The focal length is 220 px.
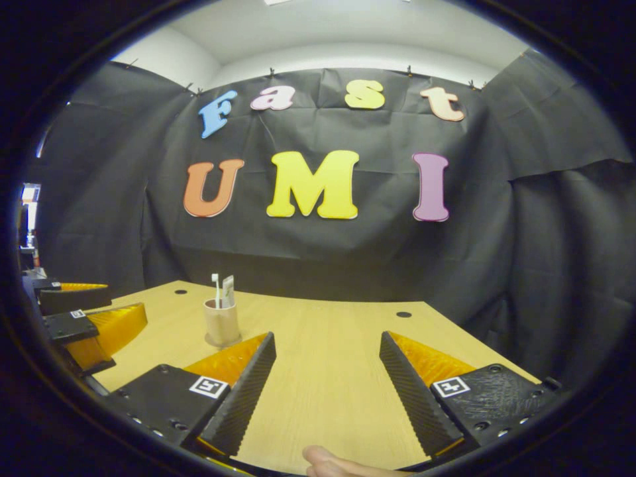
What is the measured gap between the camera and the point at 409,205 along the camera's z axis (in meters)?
0.70

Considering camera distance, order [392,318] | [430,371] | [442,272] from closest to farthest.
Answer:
[430,371] < [392,318] < [442,272]

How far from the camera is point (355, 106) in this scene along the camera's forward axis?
0.75 meters

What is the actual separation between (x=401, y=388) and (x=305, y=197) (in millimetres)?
752

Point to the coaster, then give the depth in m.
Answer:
(220, 342), 0.373 m

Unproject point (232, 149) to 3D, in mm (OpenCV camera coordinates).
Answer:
(-392, -461, 834)

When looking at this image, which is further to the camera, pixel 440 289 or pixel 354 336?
pixel 440 289

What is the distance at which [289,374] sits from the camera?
31.4 cm

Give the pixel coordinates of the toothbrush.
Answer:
(215, 279)

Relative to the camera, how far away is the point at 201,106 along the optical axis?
2.612 ft

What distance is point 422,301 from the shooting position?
71.3 centimetres

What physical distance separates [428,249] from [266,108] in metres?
0.99

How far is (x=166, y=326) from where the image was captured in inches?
15.24

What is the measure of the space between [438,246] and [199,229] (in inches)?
37.20

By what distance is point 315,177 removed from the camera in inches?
30.52

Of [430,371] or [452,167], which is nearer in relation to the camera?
[430,371]

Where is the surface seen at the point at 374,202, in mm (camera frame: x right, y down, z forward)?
(203, -149, 737)

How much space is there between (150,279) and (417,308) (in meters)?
1.10

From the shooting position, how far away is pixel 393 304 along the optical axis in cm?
71.3
